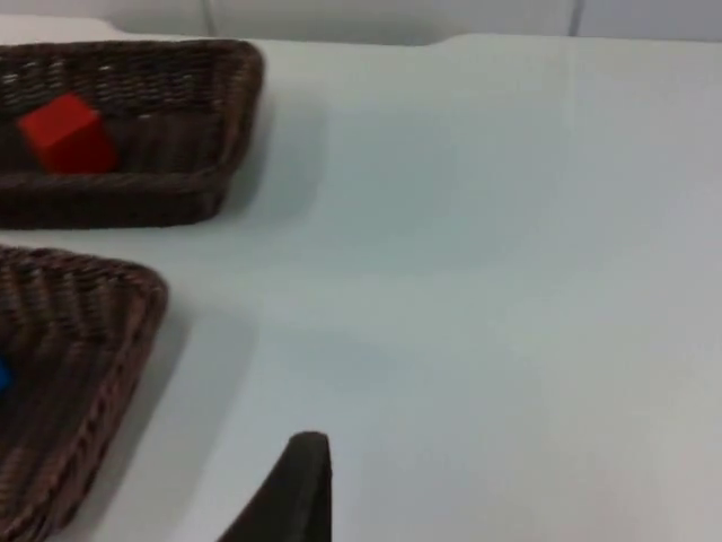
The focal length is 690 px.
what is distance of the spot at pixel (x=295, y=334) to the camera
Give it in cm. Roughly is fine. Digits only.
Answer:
49
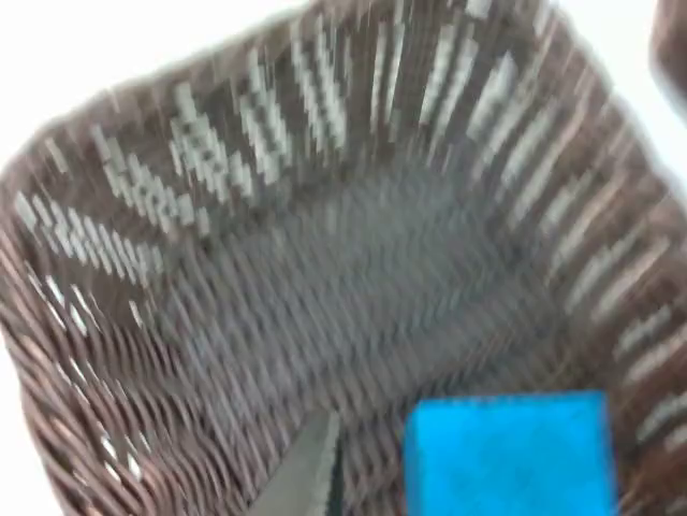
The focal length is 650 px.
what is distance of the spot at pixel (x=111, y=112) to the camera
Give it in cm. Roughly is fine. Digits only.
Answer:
19
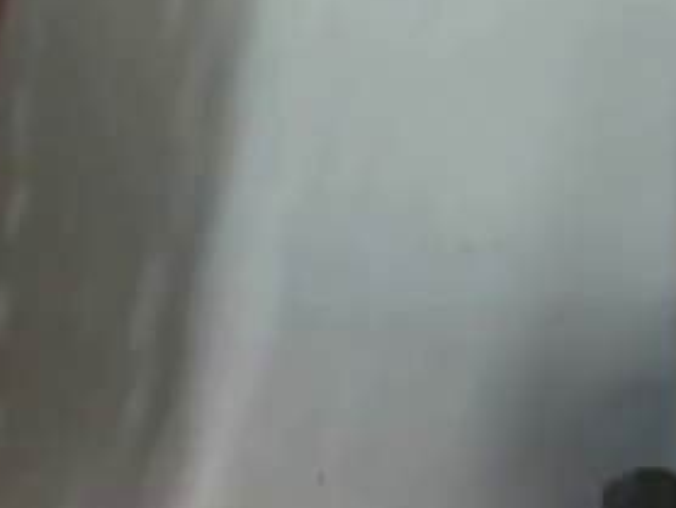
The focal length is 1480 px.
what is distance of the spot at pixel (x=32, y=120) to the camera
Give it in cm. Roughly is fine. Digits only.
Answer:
17
